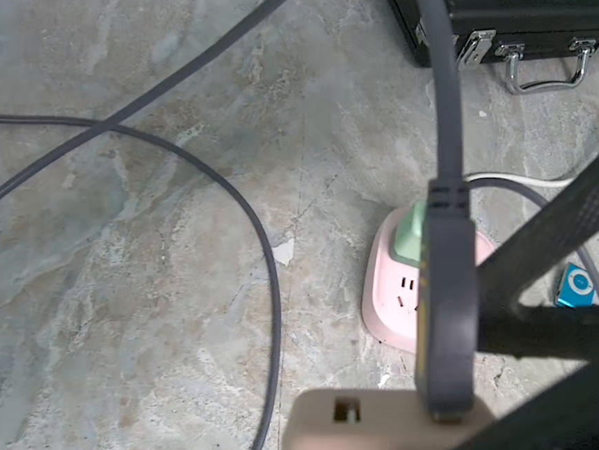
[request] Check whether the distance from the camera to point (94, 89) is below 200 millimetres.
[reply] Nope
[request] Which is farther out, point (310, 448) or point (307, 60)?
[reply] Point (307, 60)
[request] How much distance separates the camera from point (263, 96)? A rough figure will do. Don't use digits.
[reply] Four hundred ten millimetres
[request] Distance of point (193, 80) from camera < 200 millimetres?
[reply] Nope
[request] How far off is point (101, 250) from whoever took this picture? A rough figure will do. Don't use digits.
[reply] Three hundred thirty-four millimetres
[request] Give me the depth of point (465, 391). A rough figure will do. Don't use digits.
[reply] Seventy-eight millimetres
